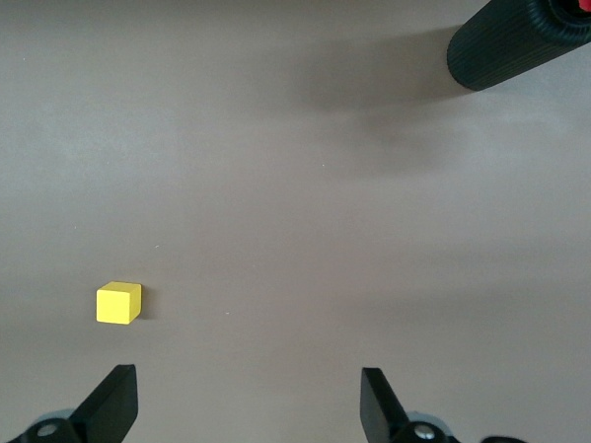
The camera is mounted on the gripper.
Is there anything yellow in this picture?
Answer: Yes, there is.
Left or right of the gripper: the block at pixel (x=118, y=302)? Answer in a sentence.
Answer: Pretty sure it's left.
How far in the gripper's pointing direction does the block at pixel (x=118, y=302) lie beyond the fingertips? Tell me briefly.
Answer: Still 15.1 inches.
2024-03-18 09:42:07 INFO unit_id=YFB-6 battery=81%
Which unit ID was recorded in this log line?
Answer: YFB-6
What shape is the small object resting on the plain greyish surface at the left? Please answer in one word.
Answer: Cube
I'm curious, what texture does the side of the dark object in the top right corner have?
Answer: Its side is covered in fine ridges.
